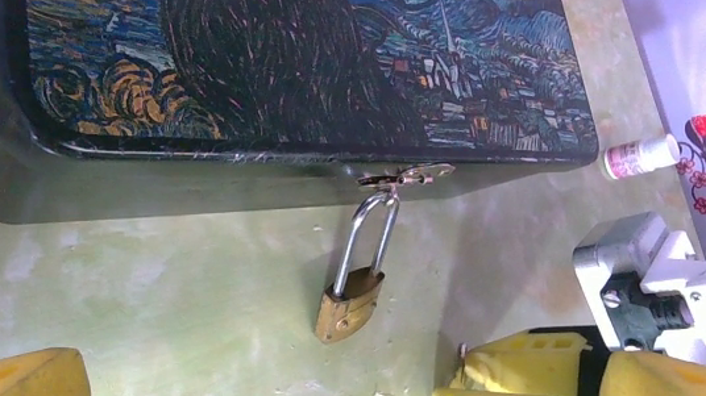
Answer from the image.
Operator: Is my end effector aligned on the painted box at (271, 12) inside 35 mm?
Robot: No
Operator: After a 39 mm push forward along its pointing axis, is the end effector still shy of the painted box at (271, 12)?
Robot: Yes
